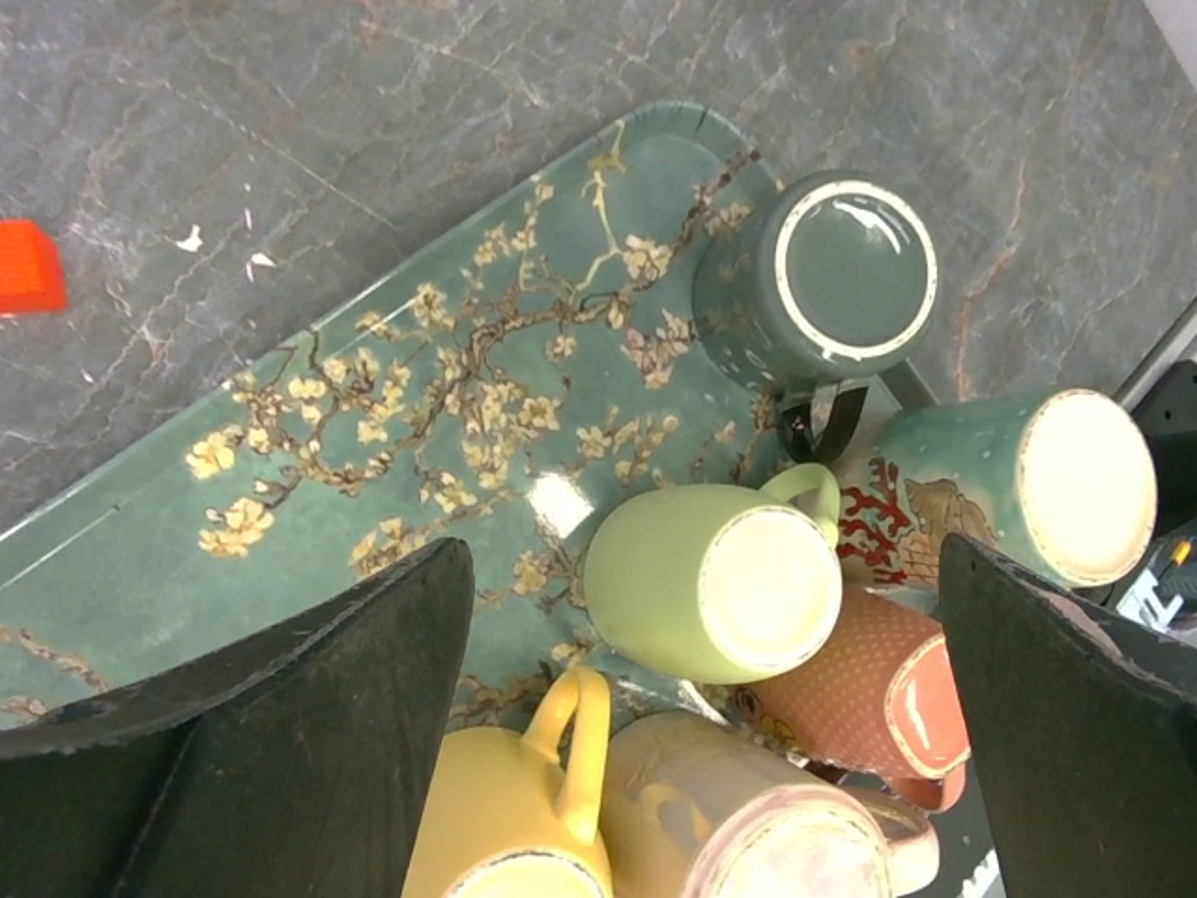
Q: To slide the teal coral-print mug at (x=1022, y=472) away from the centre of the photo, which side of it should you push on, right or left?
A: left
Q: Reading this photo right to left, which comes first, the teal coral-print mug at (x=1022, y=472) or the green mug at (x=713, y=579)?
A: the teal coral-print mug
